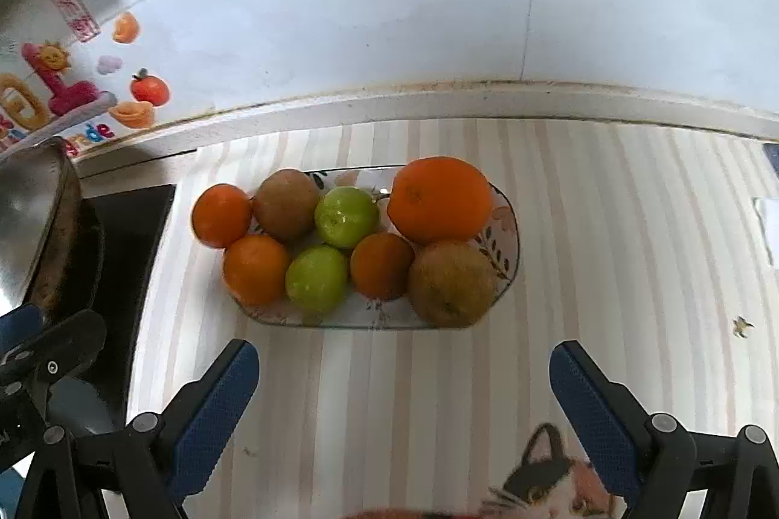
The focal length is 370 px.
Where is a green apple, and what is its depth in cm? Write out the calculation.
Pixel: (346, 214)
Opposite edges: (321, 236), (370, 195)
Span in the image = sqrt((370 - 321)**2 + (236 - 195)**2) = 64 px
True span ~ 5.3 cm
Depth = focal length * true span / span in the image = 370 * 5.3 / 64 = 30.6 cm
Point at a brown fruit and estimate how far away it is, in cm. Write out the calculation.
Pixel: (450, 277)
Opposite edges: (407, 284), (494, 284)
Span in the image = 494 - 407 = 87 px
True span ~ 6.1 cm
Depth = focal length * true span / span in the image = 370 * 6.1 / 87 = 25.9 cm
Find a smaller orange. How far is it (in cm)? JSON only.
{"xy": [222, 212], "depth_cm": 30.0}
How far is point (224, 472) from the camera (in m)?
0.265
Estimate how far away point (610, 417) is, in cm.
7.2
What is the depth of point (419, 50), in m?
0.339
